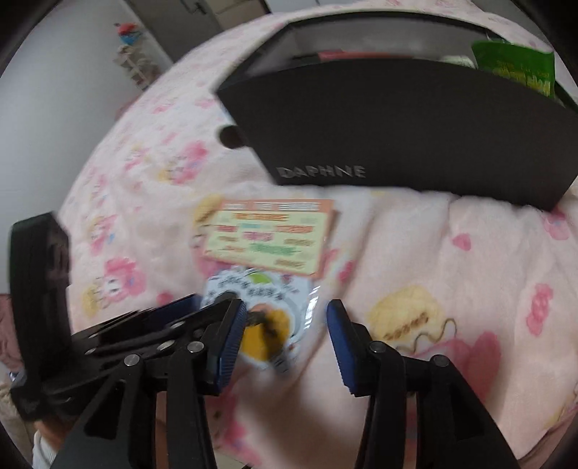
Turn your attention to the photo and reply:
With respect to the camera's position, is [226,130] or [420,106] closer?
[420,106]

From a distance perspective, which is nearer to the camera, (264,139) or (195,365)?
(195,365)

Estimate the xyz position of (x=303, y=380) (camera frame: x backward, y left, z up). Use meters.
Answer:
(-0.111, -0.010, -0.077)

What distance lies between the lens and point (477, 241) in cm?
10.8

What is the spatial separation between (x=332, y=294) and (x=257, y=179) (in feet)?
0.432

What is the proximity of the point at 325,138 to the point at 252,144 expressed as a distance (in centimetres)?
5.7

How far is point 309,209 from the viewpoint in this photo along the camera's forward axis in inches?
6.32

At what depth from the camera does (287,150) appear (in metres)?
0.157

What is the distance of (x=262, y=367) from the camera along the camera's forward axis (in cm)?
12.4

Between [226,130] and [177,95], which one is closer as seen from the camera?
[226,130]

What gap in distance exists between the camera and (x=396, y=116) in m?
0.101

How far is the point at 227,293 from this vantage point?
0.516 feet

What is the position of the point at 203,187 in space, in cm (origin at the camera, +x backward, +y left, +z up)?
(-22.2, 8.9, 6.4)

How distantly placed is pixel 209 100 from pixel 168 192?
0.224 metres

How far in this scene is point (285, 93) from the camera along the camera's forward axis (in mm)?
108

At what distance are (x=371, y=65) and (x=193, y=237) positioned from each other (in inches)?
7.55

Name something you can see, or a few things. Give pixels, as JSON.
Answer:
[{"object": "green packet", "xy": [512, 69]}]

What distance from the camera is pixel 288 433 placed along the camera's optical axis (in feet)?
0.317
